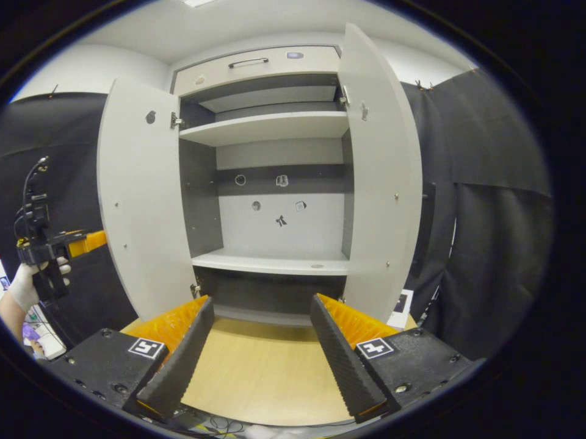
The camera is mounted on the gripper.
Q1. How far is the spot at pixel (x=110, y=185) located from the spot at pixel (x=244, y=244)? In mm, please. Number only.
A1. 591

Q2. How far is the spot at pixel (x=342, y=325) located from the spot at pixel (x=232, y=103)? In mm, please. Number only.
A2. 715

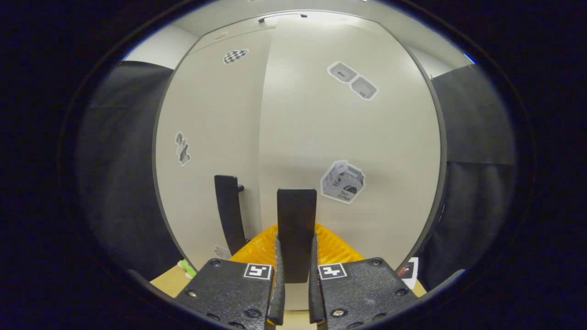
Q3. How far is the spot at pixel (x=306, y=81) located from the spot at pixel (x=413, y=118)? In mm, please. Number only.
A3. 156

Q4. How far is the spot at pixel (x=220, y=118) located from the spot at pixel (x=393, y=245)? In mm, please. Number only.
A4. 343

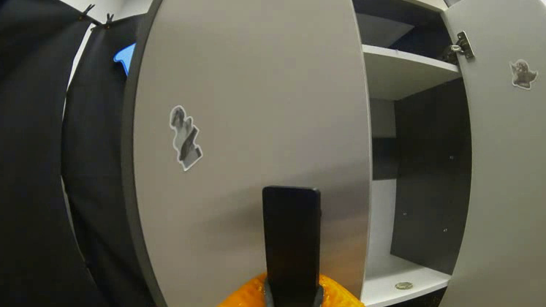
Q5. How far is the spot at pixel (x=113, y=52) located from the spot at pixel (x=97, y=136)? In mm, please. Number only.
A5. 329

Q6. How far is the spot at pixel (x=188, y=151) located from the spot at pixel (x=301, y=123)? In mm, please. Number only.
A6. 87

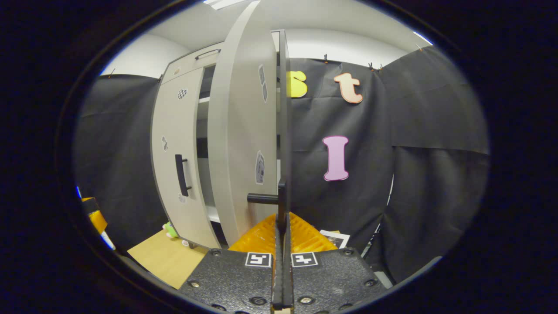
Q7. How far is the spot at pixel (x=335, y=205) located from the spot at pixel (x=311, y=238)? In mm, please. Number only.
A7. 899

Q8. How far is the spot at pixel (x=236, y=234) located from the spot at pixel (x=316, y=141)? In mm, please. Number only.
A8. 800

